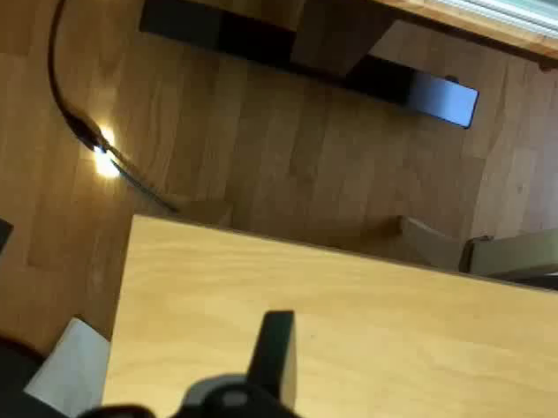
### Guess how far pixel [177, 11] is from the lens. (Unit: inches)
That's 45.8 inches.

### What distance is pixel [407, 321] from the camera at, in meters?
About 0.585 meters.

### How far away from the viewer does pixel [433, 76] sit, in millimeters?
About 1198 millimeters from the camera.

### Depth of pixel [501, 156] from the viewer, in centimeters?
Maybe 132.0 centimeters.

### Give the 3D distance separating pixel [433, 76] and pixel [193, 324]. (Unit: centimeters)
I get 79.9 centimeters.

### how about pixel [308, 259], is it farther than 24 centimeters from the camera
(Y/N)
Y

